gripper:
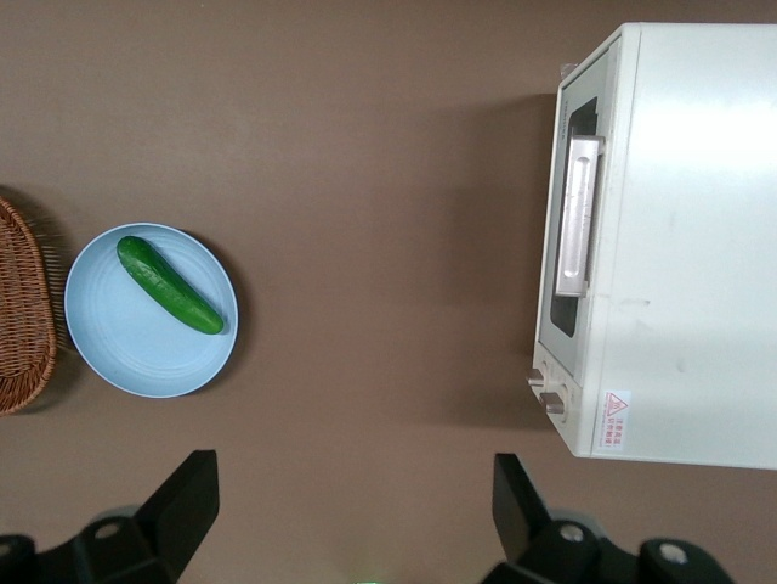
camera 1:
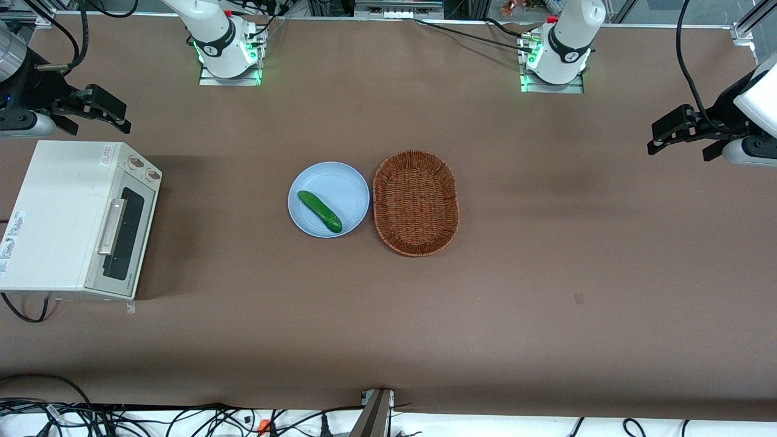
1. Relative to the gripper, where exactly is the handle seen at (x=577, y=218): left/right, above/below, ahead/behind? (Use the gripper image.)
Right 6.4 in, then up 3.3 in, then forward 9.8 in
